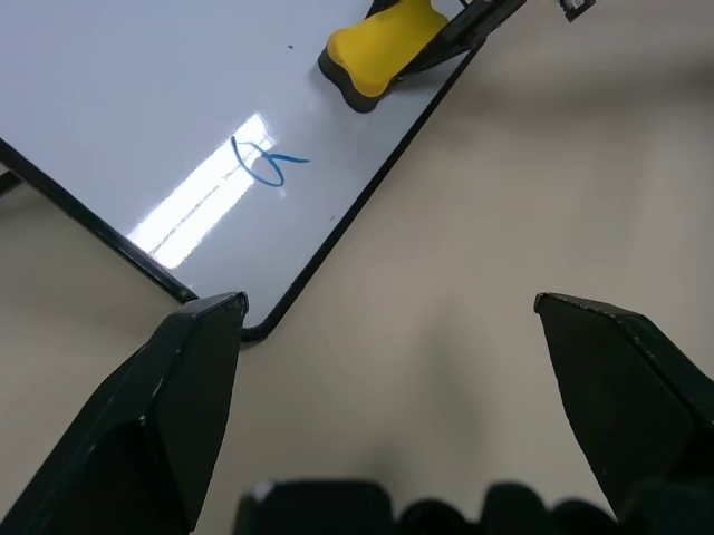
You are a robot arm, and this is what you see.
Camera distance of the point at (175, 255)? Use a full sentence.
By my estimate, the point at (175, 255) is 0.153 m from the camera.
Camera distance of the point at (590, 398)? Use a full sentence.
By my estimate, the point at (590, 398) is 0.081 m from the camera.
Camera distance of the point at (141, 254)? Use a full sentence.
By my estimate, the point at (141, 254) is 0.148 m from the camera.
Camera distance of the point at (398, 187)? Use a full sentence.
By my estimate, the point at (398, 187) is 0.236 m from the camera.
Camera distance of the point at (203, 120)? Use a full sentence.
By my estimate, the point at (203, 120) is 0.170 m from the camera.
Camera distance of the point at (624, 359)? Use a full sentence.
By my estimate, the point at (624, 359) is 0.071 m from the camera.
